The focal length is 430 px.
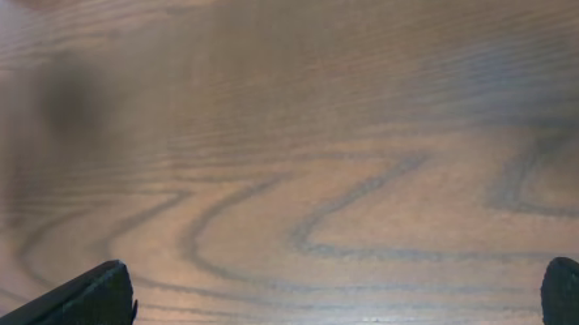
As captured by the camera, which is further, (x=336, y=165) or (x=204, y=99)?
(x=204, y=99)

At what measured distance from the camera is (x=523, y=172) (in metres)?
0.236

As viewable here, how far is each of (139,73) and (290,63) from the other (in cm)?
16.8

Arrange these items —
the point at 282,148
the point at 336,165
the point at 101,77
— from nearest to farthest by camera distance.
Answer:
the point at 336,165 → the point at 282,148 → the point at 101,77

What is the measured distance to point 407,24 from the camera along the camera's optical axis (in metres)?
0.293

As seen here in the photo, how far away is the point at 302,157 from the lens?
12.26 inches

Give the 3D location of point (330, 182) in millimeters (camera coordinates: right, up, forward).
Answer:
(29, -13, 297)

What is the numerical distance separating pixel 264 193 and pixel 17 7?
46.9cm

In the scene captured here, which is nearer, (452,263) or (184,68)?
(452,263)

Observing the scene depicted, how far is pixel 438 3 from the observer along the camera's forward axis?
284 mm

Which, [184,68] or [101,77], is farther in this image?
[101,77]

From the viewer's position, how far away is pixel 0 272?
1.475 feet

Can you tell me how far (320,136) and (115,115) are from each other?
222 millimetres

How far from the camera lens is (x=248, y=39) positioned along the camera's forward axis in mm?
362

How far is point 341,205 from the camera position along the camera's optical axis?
11.35 inches

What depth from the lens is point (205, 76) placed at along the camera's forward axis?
0.377 meters

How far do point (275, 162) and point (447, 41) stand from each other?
0.496 feet

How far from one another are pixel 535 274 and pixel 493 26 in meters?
0.156

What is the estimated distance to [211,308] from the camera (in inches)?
12.66

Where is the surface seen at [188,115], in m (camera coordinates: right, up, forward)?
(-0.086, 0.041, 0.375)

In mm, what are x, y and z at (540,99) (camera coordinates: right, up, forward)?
(151, 38, 240)

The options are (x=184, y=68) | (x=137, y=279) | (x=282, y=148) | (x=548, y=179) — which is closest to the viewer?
(x=548, y=179)

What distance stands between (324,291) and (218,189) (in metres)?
0.117
